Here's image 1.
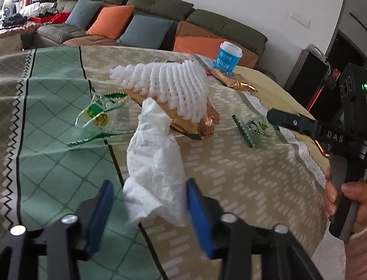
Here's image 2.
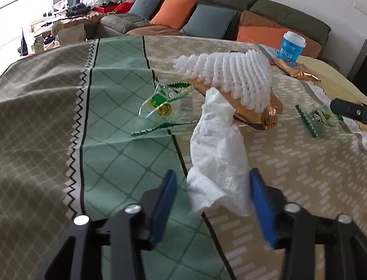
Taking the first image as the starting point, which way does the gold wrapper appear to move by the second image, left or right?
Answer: right
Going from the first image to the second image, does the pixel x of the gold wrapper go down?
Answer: no
